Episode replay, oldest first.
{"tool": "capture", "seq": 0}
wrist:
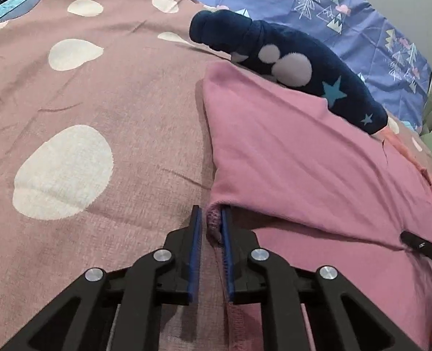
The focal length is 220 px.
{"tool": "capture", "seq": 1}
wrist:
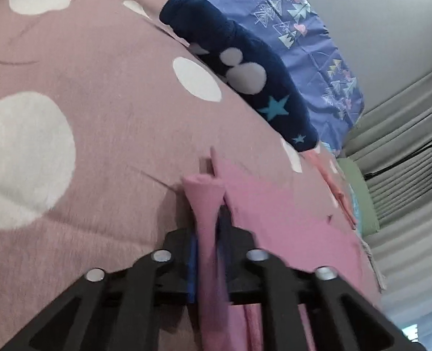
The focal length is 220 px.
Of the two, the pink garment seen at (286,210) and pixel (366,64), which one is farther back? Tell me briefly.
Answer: Pixel (366,64) is further.
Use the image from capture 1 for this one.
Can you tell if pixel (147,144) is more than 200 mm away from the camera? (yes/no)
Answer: no
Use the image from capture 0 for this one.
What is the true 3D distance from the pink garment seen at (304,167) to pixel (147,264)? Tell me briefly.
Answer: approx 138 mm
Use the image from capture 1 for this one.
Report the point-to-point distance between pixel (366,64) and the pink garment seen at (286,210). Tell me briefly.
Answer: Around 1533 mm.
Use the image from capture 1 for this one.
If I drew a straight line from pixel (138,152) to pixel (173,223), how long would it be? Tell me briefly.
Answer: Around 44 mm, point to point.
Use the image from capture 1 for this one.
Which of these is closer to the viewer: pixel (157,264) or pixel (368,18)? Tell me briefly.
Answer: Pixel (157,264) is the nearer one.
